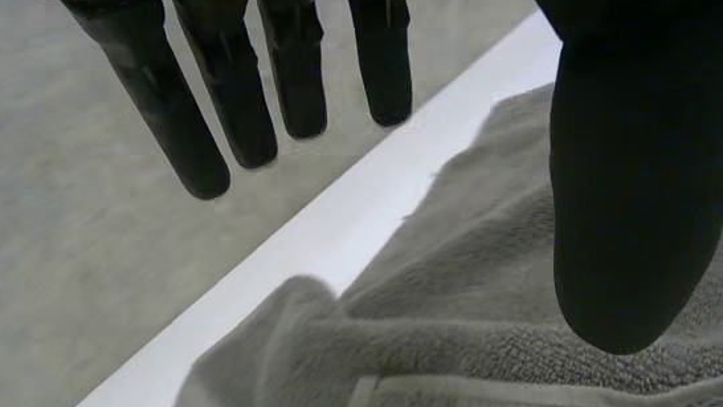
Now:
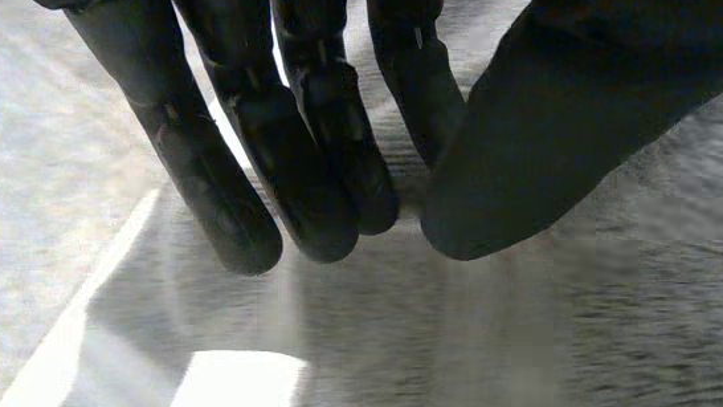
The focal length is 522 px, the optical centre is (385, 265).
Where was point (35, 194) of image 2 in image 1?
[168, 231]
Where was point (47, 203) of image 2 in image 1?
[174, 240]
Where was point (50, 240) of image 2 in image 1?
[168, 271]
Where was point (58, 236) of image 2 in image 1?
[175, 269]
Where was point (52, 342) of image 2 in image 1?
[143, 355]
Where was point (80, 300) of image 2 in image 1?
[174, 326]
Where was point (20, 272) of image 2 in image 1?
[137, 291]
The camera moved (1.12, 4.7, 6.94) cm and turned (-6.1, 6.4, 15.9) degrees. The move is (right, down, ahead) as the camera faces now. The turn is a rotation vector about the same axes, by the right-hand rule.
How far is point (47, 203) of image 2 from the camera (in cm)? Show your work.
Same point in image 1: (174, 240)
Lens distortion: small
With the camera's turn undone = (174, 240) rotated by (6.1, -6.4, -15.9) degrees = (95, 253)
Shift in y = 253 - 203 = 50 px
Pixels from centre = 253 - 265 = -12 px
Depth = (focal length * move down - pixels from centre * move ahead) / shift = (522 * 4.7 - (-12) * 6.94) / 50 = (2453.4 - (-83.28)) / 50 = 2536.68 / 50 = 50.7 cm
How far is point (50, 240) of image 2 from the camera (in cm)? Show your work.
Same point in image 1: (168, 271)
Lens distortion: small
With the camera's turn undone = (168, 271) rotated by (6.1, -6.4, -15.9) degrees = (100, 286)
Shift in x = 100 - 50 = 50 px
Pixels from centre = 100 - 385 = -285 px
Depth = (focal length * move right - pixels from centre * move ahead) / shift = (522 * 1.12 - (-285) * 6.94) / 50 = (584.64 - (-1977.9)) / 50 = 2562.54 / 50 = 51.3 cm
